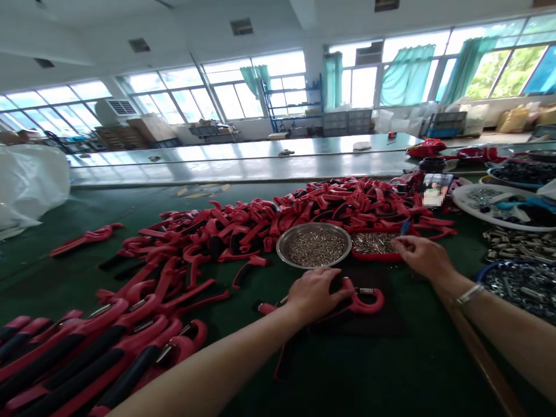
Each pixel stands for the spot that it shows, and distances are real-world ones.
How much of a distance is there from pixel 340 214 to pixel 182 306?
1.492 feet

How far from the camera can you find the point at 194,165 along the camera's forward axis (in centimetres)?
742.2

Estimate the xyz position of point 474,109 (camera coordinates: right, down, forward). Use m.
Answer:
(4.427, -2.993, 3.324)

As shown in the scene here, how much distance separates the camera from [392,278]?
13.75 inches

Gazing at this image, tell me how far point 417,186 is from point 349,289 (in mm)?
496

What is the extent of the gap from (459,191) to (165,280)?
3.072 ft

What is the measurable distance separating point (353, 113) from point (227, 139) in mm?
4022

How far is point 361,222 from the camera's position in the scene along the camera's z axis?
47.7cm

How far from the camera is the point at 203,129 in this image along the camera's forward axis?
21.170 feet

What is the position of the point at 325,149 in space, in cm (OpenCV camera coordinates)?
(164.0, -269.7, 599.9)

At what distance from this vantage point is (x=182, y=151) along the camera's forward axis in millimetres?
6456

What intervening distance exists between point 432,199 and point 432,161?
0.524 ft

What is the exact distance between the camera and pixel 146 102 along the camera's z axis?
6.10 metres

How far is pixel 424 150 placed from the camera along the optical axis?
97.2 cm

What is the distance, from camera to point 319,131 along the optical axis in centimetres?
484.1

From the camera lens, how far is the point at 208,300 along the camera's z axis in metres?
0.40

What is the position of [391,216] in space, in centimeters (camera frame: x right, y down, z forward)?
(33.1, 2.9, 47.3)
